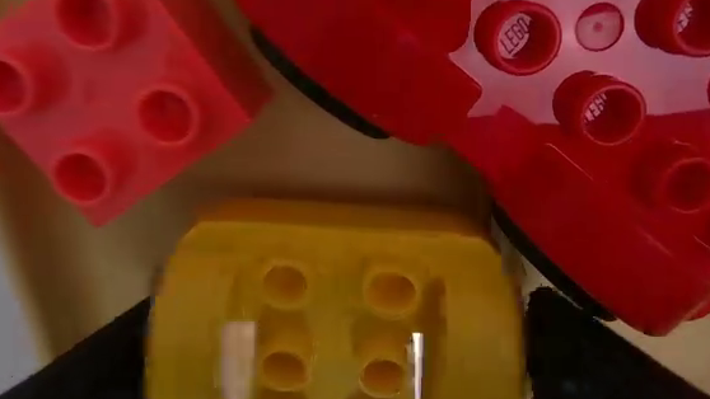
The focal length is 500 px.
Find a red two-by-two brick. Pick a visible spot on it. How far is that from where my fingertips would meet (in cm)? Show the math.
Where the fingertips would meet: at (351, 318), depth ≈ 9.5 cm
Red two-by-two brick: at (108, 75), depth ≈ 7.1 cm
Forward = object depth - fingertip depth = 7.1 - 9.5 = -2.4 cm
Right of the fingertips ≈ -3.5 cm
Down from the fingertips ≈ -4.4 cm
Total distance = √(forward² + right² + down²) = √((-2.4)² + (-3.5)² + (-4.4)²) = 6.1 cm
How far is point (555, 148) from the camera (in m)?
0.073
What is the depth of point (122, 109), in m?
0.073
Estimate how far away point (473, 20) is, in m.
0.069
